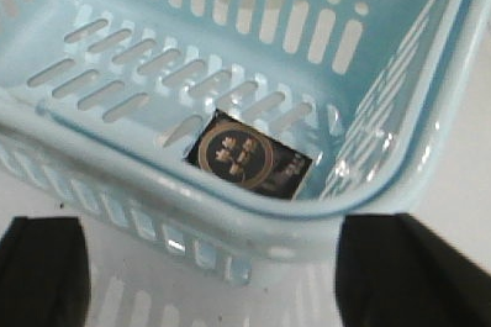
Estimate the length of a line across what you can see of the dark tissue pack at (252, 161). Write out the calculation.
Real size ≈ 7.1 cm
Endpoints: (201, 135), (299, 186)
Apparent size = √((299 − 201)² + (186 − 135)²) = 110 px
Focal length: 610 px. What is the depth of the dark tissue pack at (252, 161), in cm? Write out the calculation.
Distance = focal length × real size / apparent size = 610 × 7.1 / 110 = 39.4 cm
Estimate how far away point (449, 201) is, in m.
0.413
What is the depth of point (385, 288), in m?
0.093
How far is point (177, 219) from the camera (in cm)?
21.7
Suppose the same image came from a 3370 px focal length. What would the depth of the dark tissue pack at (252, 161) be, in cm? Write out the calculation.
Distance = focal length × real size / apparent size = 3370 × 7.1 / 110 = 217.5 cm
